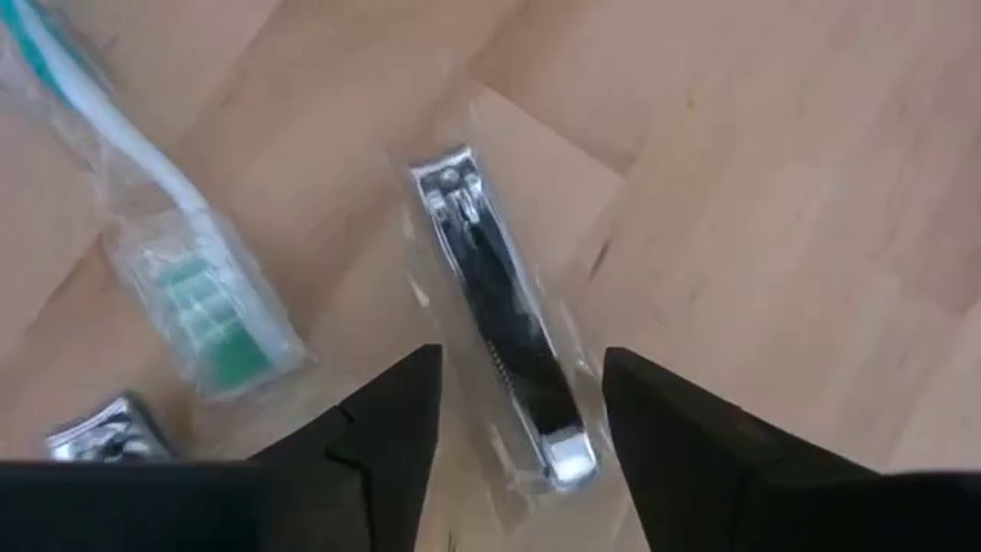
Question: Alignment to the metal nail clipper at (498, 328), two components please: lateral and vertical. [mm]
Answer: 8 millimeters left and 6 millimeters up

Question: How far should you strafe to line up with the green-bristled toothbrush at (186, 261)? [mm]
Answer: 73 millimeters left

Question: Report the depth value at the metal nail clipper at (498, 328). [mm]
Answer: ~111 millimeters

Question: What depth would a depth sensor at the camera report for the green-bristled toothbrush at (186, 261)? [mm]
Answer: ~104 millimeters

